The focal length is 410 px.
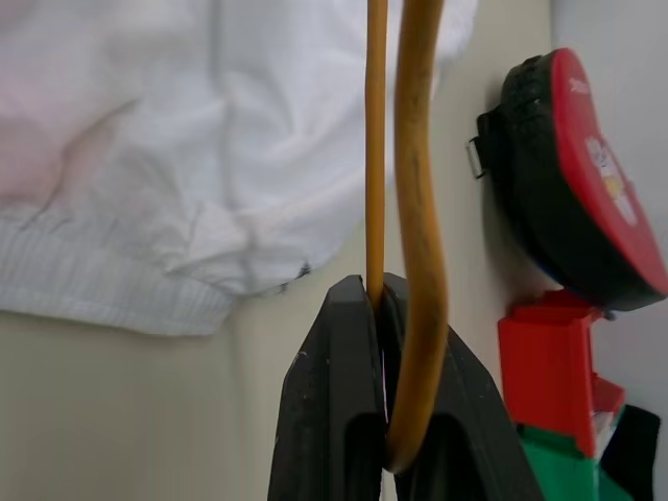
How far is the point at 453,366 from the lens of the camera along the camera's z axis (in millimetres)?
65

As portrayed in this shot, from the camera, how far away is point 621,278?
316 mm

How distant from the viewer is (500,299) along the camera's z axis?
402 mm

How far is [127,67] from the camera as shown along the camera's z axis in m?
0.144

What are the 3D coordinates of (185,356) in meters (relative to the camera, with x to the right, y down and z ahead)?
(-0.061, 0.043, 0.173)

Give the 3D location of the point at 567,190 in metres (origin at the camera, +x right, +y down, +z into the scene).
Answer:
(0.178, -0.048, 0.309)

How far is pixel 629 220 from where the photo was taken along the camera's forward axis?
1.164ft

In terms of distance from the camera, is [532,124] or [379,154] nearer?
[379,154]

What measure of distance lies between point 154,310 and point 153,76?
8.7 centimetres

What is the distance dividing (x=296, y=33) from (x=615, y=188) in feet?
1.029

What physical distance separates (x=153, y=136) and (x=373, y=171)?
0.103 metres

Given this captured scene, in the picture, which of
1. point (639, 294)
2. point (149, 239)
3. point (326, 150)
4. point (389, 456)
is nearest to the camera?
point (389, 456)

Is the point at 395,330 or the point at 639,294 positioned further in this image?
the point at 639,294

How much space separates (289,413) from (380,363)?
1.6cm

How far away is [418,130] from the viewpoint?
53 millimetres

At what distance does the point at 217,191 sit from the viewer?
167mm

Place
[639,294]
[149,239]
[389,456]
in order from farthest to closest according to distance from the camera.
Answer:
[639,294]
[149,239]
[389,456]

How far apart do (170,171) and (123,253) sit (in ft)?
0.112

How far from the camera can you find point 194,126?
0.161 m

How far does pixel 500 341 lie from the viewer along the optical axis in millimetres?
394

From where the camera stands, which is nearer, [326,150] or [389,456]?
[389,456]

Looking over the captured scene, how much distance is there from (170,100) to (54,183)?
5.1 centimetres

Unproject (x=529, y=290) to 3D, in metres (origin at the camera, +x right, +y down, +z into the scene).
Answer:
(0.217, 0.040, 0.450)
